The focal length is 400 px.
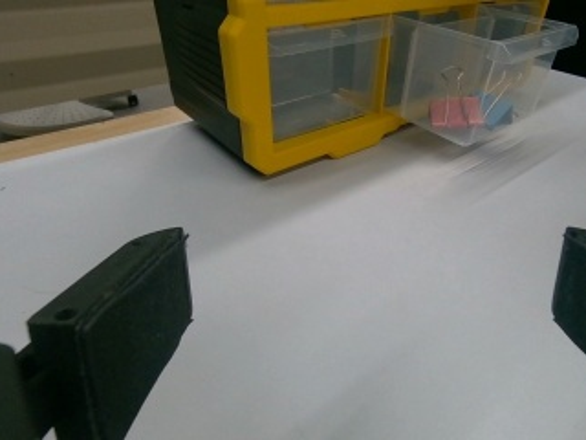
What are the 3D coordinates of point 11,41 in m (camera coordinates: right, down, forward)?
(-0.643, -0.411, 0.970)

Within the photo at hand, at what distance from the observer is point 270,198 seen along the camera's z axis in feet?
0.964

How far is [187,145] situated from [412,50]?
20.8 centimetres

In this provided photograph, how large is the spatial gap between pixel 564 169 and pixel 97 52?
1106 millimetres

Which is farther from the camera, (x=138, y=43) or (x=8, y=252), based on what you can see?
(x=138, y=43)

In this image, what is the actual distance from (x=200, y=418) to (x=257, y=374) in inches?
1.13

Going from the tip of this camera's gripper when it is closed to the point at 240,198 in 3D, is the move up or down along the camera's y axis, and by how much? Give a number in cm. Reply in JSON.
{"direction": "up", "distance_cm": 2.3}

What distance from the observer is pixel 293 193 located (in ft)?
0.981

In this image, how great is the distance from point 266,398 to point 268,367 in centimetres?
1.5

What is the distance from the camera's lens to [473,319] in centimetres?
19.9

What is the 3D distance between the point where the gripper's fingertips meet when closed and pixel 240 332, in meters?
0.109

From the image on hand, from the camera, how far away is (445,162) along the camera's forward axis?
0.332 m

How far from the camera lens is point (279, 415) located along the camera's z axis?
164mm

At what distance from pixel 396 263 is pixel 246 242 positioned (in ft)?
0.308

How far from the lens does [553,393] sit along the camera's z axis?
0.165m

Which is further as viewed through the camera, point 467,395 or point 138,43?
point 138,43

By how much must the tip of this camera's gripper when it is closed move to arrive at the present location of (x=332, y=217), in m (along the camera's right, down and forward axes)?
(0.008, -0.009, 0.162)

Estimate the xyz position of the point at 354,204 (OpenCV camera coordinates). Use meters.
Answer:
(0.045, -0.011, 0.286)

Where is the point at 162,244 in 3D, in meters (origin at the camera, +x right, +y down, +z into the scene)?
(-0.026, 0.005, 0.082)

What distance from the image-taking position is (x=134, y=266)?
73 mm

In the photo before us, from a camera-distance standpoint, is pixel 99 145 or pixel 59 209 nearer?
pixel 59 209

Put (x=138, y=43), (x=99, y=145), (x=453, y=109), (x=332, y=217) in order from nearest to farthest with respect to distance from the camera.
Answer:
(x=332, y=217)
(x=453, y=109)
(x=99, y=145)
(x=138, y=43)

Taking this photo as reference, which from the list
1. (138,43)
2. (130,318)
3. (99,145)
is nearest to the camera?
(130,318)

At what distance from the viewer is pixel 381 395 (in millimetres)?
169

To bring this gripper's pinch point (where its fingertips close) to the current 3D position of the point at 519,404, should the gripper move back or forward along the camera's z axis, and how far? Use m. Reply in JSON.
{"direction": "forward", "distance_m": 0.050}

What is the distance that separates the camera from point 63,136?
385 millimetres

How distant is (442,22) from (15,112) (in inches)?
47.28
